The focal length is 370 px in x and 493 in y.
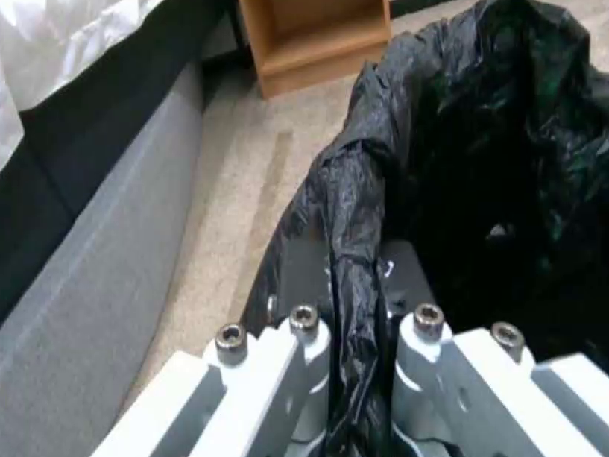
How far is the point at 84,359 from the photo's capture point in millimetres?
465

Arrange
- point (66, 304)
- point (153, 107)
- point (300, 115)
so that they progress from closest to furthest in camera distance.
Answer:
point (66, 304) → point (153, 107) → point (300, 115)

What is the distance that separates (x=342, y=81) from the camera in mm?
1049

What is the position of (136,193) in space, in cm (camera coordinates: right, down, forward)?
(-28.1, -4.4, 61.2)

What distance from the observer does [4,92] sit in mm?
367

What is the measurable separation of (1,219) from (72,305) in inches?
4.14

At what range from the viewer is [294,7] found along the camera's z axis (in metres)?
1.25

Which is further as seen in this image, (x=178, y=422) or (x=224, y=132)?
(x=224, y=132)

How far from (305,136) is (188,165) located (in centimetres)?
28.5

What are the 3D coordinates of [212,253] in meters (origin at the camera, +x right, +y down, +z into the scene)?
(-0.178, 0.035, 0.705)

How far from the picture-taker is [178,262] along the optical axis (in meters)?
0.71

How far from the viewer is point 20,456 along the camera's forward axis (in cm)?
38.4

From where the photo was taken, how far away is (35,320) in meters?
0.41

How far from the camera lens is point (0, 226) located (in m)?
0.40

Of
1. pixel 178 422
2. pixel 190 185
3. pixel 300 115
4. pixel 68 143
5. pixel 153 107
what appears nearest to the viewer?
pixel 178 422

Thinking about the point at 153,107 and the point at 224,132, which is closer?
the point at 153,107

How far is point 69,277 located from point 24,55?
7.72 inches

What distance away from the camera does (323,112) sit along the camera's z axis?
0.95m

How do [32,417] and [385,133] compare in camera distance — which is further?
[32,417]

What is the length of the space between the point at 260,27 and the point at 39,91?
771 mm

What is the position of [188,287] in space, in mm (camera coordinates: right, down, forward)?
(-210, 80, 660)

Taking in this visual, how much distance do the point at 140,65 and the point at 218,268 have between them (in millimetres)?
325

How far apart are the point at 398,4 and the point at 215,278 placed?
99.7 cm
